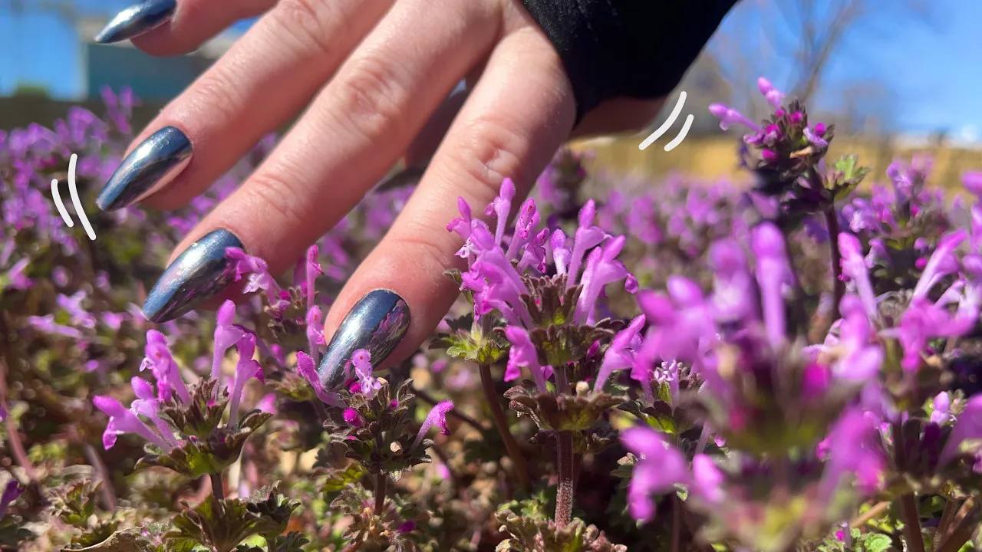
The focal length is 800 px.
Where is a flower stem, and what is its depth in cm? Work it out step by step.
Pixel: (504, 427)
Opposite edges: (480, 366), (528, 488)
Size in the image = sqrt((528 - 480)**2 + (488 - 366)**2) = 131 px
True size ~ 2.4 cm
Depth = focal length * true size / size in the image = 800 * 2.4 / 131 = 14.7 cm
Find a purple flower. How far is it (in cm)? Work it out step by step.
Pixel: (772, 278)
Opposite edges: (767, 223), (777, 346)
Size in the image = sqrt((777 - 767)**2 + (346 - 223)**2) = 123 px
True size ~ 1.3 cm
Depth = focal length * true size / size in the image = 800 * 1.3 / 123 = 8.5 cm
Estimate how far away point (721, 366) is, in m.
0.083
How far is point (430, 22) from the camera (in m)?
0.195
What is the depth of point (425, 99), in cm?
19.9
